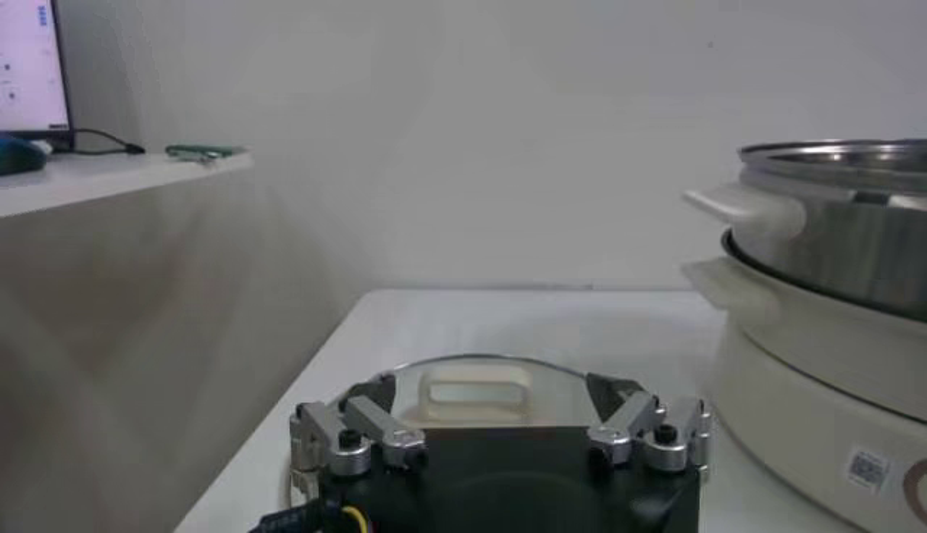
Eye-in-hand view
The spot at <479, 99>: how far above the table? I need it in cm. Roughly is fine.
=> 26 cm
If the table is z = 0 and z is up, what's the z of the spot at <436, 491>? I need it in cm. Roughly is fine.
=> 17 cm
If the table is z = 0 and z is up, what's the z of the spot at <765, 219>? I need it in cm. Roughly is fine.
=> 19 cm
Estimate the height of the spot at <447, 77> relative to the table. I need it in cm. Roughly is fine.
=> 29 cm
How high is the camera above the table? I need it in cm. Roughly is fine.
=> 26 cm
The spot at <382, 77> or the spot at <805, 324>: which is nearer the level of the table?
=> the spot at <805, 324>
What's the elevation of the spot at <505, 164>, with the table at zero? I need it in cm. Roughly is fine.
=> 18 cm
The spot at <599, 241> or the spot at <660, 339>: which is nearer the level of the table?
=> the spot at <660, 339>
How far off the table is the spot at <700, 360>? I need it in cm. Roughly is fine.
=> 0 cm
